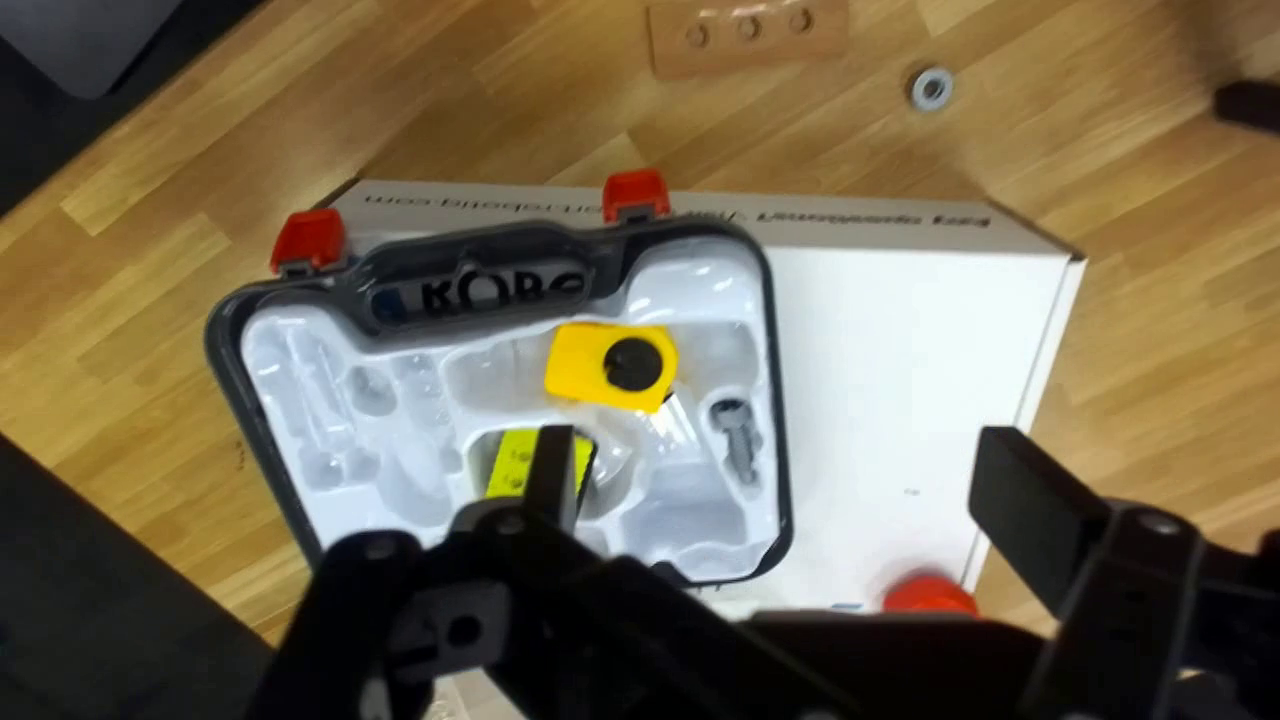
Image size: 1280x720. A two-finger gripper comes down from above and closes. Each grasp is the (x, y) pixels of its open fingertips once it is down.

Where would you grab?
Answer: [[682, 333], [687, 229]]

